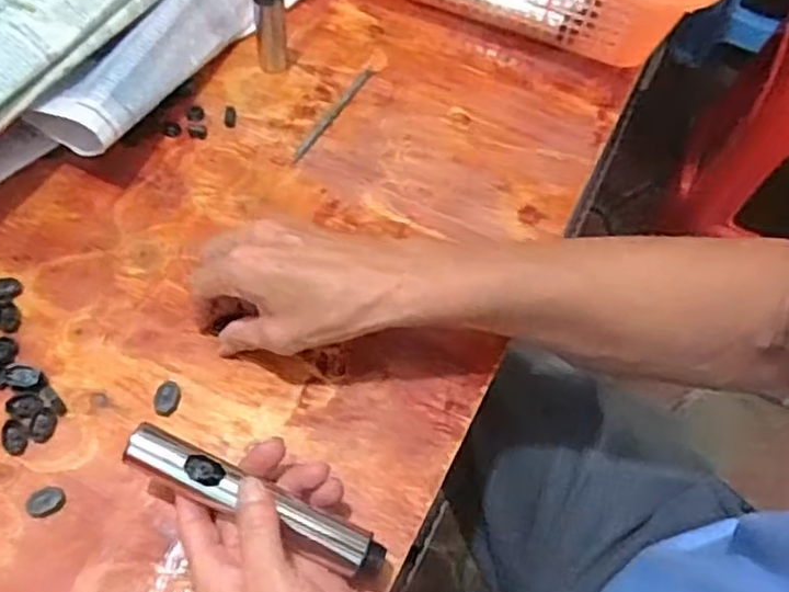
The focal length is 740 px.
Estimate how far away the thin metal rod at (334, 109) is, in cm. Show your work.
Edges: (371, 68), (293, 160)
Actual size: about 9.5 cm
Apparent size = sqrt((371 - 293)^2 + (160 - 68)^2) = 121 px
Depth = focal length * actual size / apparent size = 740 * 9.5 / 121 = 58.1 cm
